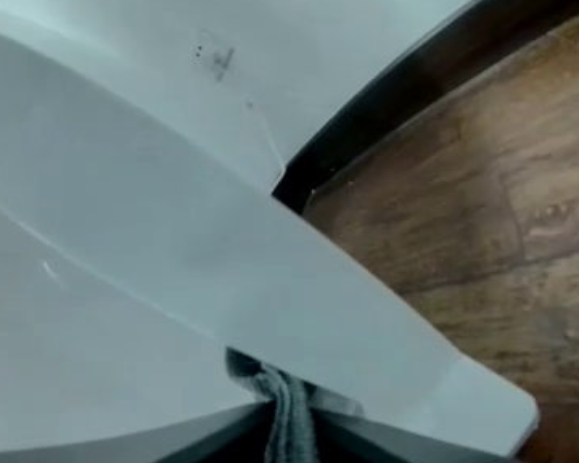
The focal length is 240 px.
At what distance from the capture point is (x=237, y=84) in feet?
1.60

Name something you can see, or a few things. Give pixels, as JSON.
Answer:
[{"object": "grey cloth", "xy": [293, 460]}]

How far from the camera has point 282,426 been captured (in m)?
0.08

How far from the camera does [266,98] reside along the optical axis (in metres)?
0.50

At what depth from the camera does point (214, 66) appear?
0.47 m

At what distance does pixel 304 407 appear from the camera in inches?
3.28

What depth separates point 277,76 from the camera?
1.513ft
